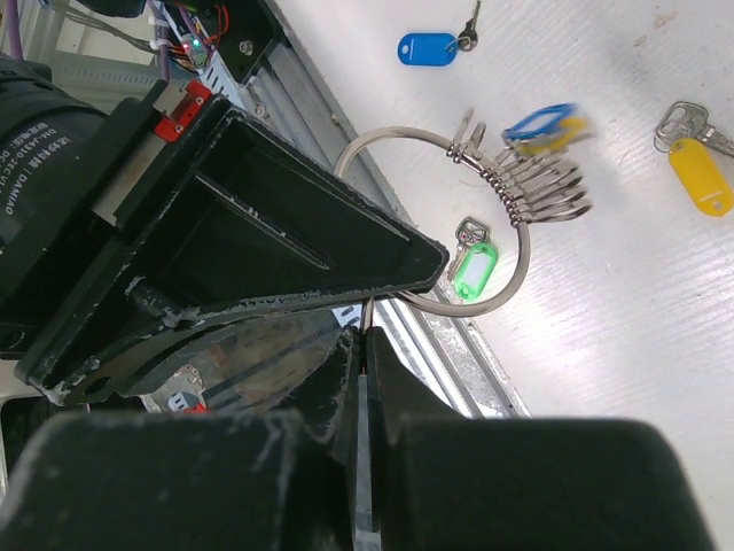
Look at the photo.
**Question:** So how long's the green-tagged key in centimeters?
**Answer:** 4.8 cm

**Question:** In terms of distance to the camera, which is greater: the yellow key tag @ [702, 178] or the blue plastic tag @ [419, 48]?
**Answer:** the blue plastic tag

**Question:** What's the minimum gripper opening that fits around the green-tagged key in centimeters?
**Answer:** 2.3 cm

